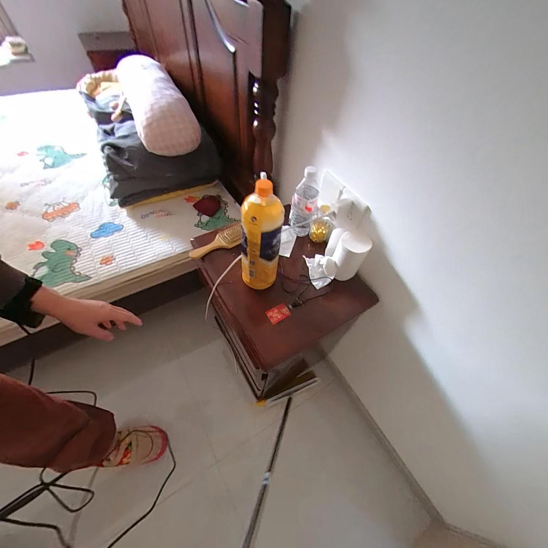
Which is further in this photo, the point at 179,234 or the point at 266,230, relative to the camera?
the point at 179,234

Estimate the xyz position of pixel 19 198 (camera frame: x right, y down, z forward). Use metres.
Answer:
(-1.092, -0.325, 1.045)

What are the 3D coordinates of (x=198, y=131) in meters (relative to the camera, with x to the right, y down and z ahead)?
(-0.270, -0.509, 0.870)

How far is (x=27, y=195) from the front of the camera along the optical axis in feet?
3.47

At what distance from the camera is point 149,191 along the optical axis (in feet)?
3.54

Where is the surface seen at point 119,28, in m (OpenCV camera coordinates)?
(-0.927, -1.474, 1.464)

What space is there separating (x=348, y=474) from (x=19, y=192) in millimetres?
1858

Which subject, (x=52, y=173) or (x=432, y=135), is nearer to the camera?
(x=432, y=135)

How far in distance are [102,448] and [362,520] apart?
0.97 m

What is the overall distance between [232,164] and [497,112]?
844mm

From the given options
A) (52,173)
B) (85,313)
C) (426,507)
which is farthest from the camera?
(52,173)

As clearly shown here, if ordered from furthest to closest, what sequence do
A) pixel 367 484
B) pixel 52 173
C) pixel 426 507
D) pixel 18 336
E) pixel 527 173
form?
pixel 52 173 > pixel 367 484 > pixel 426 507 > pixel 18 336 > pixel 527 173

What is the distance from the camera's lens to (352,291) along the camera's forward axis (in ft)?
2.26

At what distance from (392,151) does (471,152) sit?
0.605ft

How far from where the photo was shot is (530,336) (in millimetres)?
811

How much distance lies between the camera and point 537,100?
0.48 m

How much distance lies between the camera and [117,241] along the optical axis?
941mm

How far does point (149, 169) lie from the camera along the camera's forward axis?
3.281 feet

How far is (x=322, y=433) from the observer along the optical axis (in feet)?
3.65

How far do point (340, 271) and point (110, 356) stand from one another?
1.19m

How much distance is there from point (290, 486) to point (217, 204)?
125.2cm

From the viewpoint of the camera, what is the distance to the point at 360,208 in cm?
62.7

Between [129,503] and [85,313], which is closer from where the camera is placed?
[85,313]
